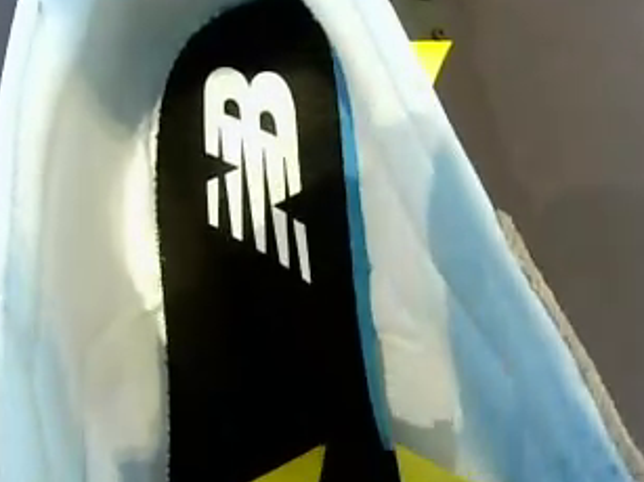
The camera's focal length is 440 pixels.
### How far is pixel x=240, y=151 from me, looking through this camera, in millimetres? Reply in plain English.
Measured from the camera, pixel x=240, y=151 is 112 millimetres away.

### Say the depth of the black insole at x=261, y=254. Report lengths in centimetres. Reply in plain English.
From the viewpoint of this photo, the black insole at x=261, y=254 is 11.0 centimetres away.

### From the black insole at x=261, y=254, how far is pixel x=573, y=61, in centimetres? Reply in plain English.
The direct distance between the black insole at x=261, y=254 and pixel x=573, y=61 works out to 14.8 centimetres.

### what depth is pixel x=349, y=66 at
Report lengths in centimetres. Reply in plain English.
Pixel x=349, y=66 has a depth from the camera of 7.5 centimetres.

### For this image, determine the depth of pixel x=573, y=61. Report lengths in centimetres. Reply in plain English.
Along the camera's viewing axis, pixel x=573, y=61 is 15.1 centimetres out.

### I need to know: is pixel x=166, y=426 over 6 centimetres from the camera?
yes

